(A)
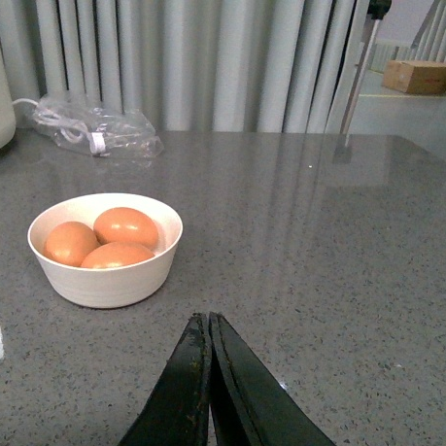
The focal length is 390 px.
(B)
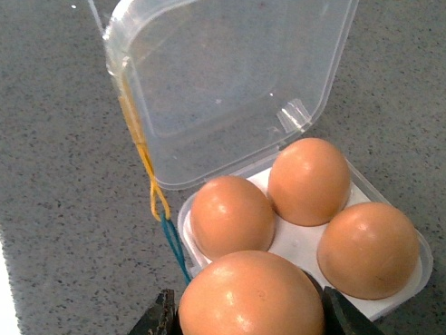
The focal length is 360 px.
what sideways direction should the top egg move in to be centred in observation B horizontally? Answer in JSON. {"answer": "left"}
